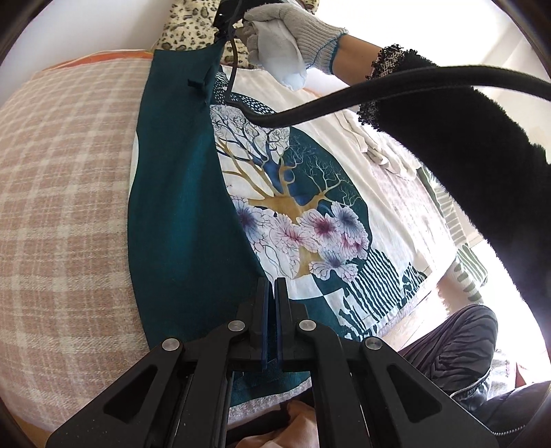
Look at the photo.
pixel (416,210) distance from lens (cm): 42.4
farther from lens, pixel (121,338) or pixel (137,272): pixel (137,272)
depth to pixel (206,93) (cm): 24.0
